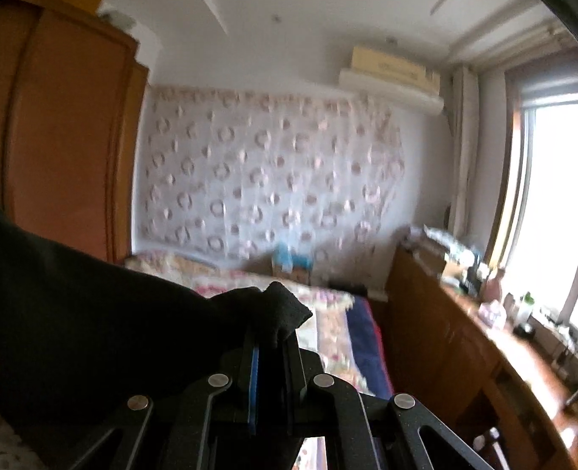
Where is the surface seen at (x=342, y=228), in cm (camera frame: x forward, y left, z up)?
(213.3, -43.2, 5.8)

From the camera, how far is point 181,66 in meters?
1.873

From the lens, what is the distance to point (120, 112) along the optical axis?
42.74 inches

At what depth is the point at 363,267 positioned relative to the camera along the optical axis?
2179 mm

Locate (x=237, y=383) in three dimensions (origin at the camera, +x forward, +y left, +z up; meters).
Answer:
(0.071, 0.015, -0.045)

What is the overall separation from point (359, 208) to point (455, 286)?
997 millimetres

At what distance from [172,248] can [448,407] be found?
2378mm

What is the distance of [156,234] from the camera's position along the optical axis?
7.209 feet

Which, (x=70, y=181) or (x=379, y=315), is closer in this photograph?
(x=70, y=181)

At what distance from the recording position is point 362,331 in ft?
3.638

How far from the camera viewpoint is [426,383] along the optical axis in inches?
46.73

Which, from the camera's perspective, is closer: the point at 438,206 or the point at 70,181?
the point at 70,181

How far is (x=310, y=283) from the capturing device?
202.1 centimetres

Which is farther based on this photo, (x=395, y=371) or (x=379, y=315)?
(x=379, y=315)

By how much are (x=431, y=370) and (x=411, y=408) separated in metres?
1.534

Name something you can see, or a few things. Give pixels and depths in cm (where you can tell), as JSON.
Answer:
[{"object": "floral quilt", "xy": [331, 314], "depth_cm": 122.0}, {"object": "cluttered wooden counter", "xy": [526, 348]}, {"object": "garment", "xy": [72, 310]}, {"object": "wooden wardrobe", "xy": [59, 144], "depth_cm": 73.1}]

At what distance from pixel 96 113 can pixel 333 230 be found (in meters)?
1.841

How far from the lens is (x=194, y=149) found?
2.035 m
